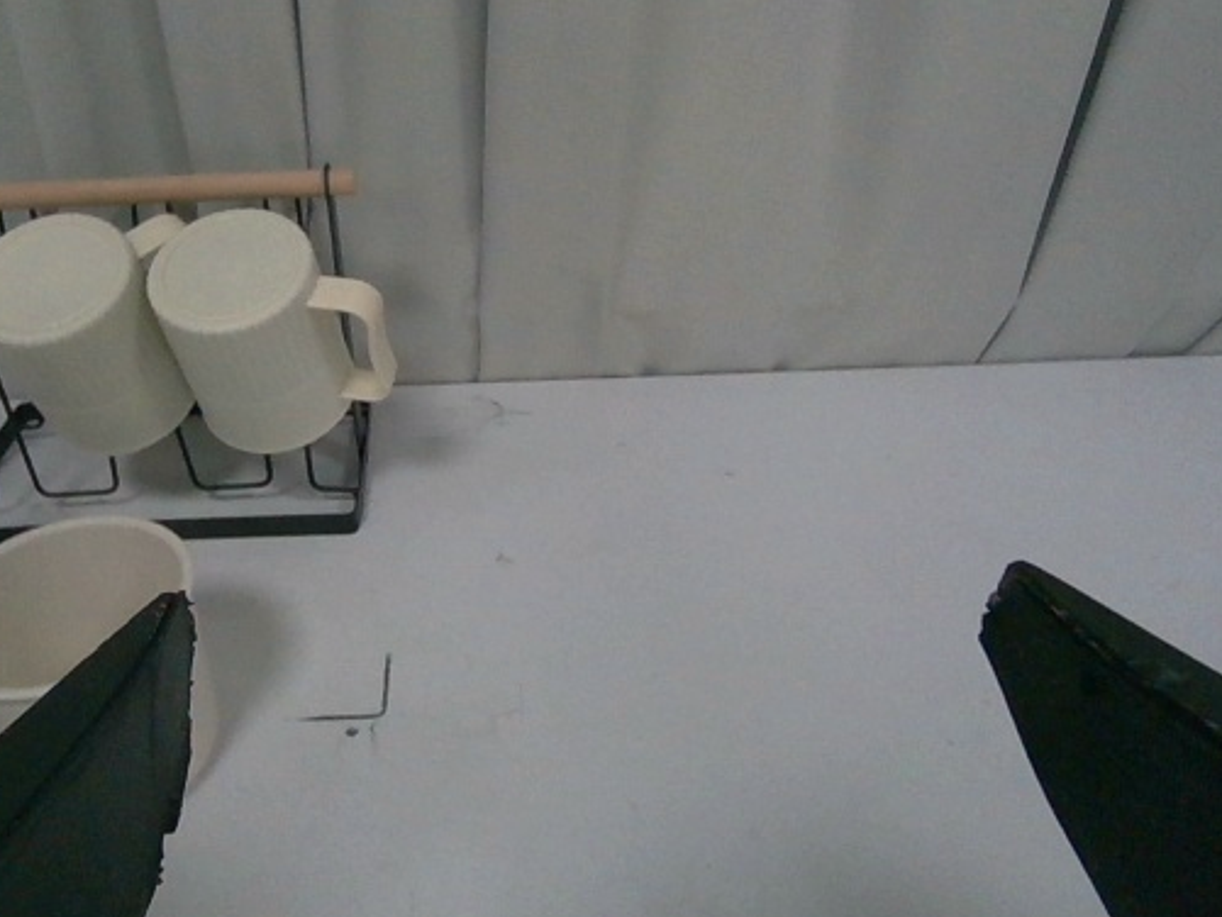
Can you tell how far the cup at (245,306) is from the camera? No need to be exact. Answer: 16 inches.
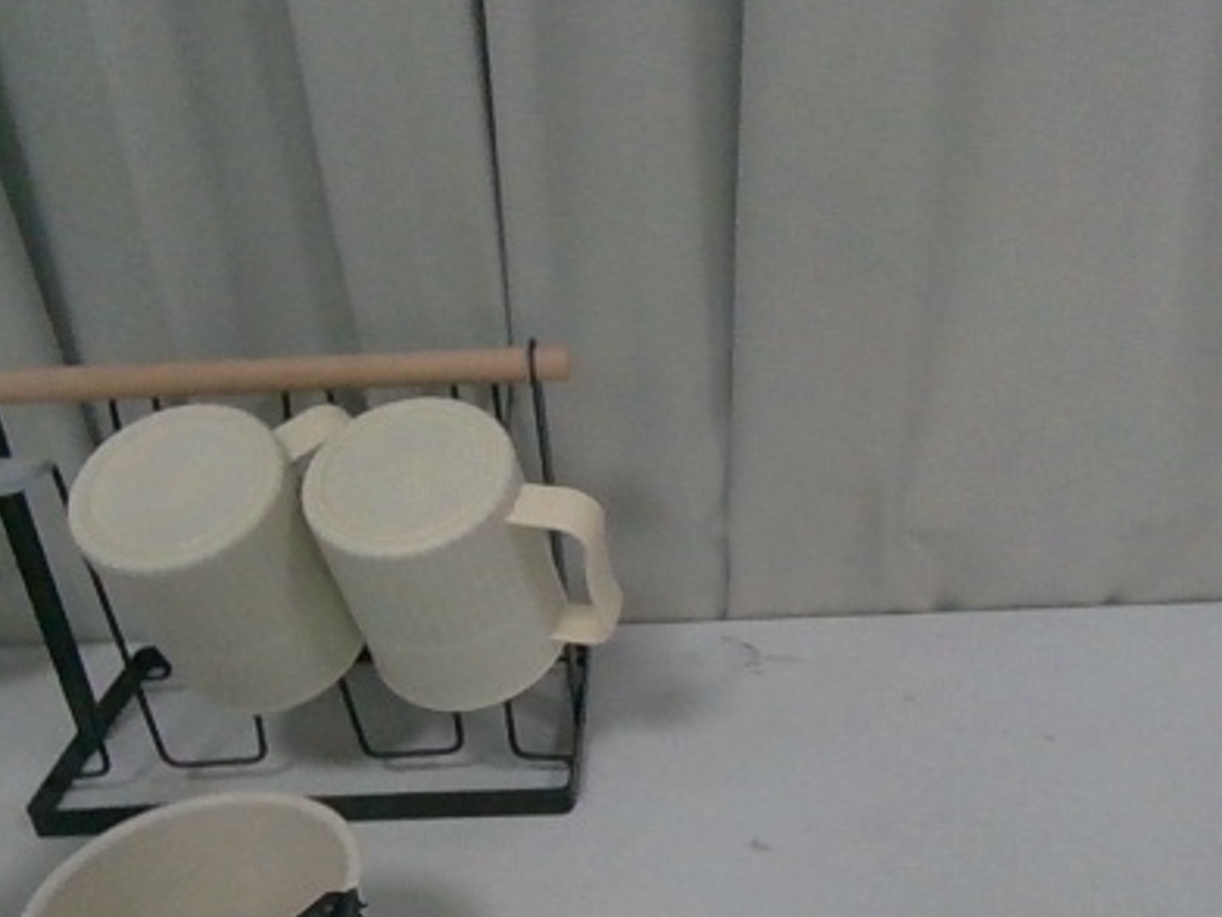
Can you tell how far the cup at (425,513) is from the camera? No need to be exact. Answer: 16 inches.
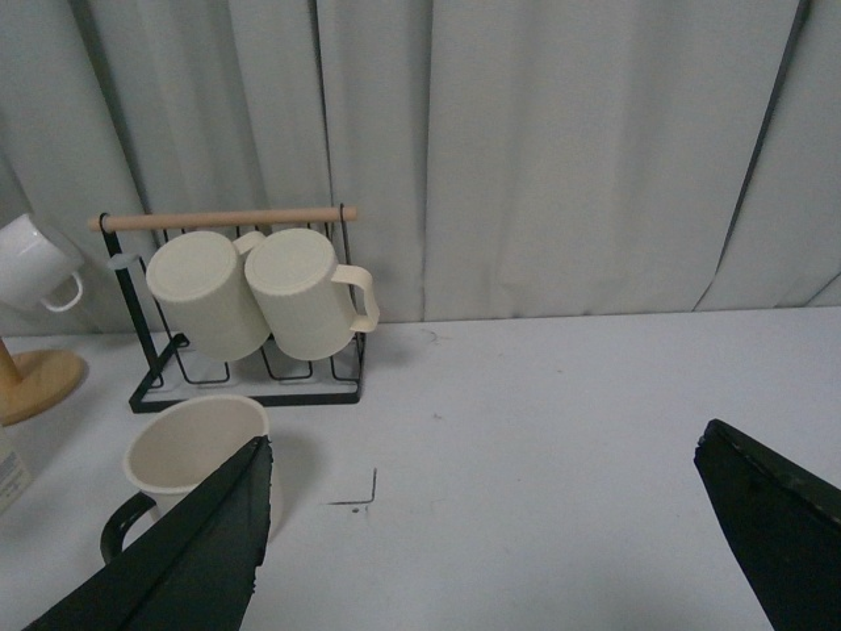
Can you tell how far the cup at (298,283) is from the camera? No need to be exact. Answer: 16 inches.
